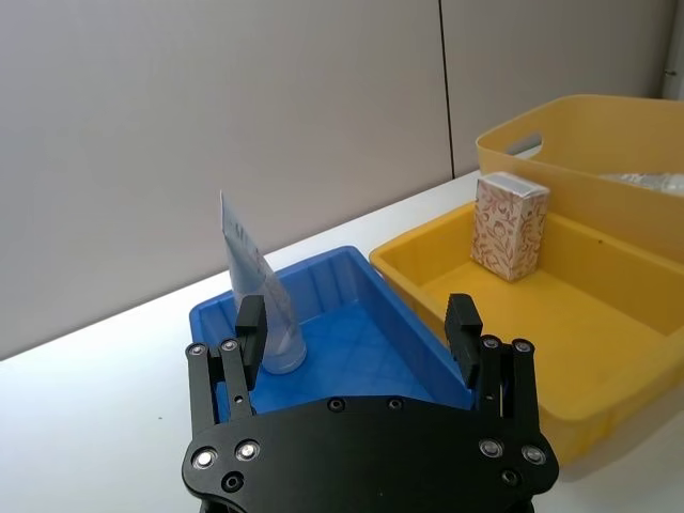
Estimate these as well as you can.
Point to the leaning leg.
I don't see the leaning leg anywhere in the frame.

